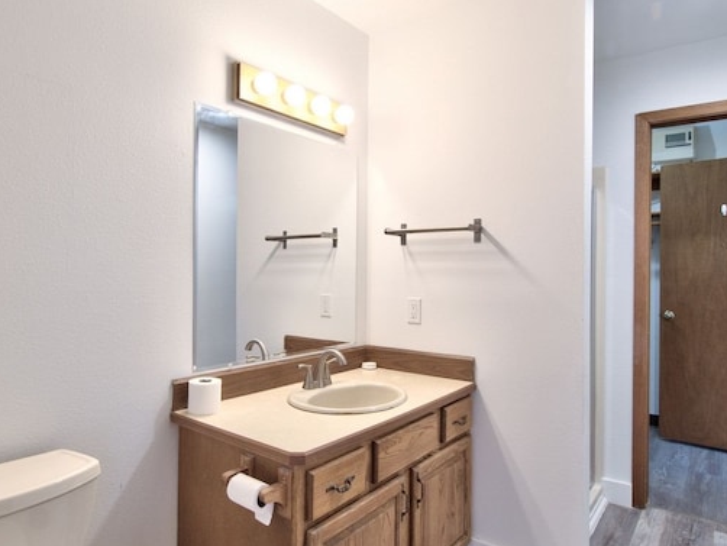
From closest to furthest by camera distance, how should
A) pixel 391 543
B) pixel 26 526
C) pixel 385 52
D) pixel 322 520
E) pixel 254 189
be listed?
1. pixel 26 526
2. pixel 322 520
3. pixel 391 543
4. pixel 254 189
5. pixel 385 52

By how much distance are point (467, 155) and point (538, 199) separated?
36cm

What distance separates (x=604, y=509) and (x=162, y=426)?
2266mm

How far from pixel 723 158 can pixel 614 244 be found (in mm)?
1435

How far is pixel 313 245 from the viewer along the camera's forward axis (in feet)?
7.18

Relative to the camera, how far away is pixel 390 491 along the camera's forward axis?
160 centimetres

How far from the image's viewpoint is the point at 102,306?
1.42m

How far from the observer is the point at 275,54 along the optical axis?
1.95 m

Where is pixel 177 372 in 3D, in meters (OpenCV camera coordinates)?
(-0.62, 0.33, 1.62)

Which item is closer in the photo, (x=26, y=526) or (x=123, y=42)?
(x=26, y=526)

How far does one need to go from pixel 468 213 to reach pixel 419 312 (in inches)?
19.2

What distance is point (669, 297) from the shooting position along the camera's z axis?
3.55 metres

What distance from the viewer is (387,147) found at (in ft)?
7.83

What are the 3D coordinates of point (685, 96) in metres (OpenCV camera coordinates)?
(1.61, -0.89, 2.59)

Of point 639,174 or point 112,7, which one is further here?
point 639,174

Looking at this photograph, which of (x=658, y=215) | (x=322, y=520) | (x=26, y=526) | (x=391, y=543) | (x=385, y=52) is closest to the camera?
(x=26, y=526)

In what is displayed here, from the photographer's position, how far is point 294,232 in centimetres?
211

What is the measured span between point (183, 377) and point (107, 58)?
101cm

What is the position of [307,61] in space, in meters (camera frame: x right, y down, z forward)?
(-0.24, -0.89, 2.10)

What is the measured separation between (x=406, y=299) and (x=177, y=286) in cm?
107

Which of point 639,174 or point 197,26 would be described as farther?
point 639,174

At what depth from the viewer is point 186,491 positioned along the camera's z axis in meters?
1.58

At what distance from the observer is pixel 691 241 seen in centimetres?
350
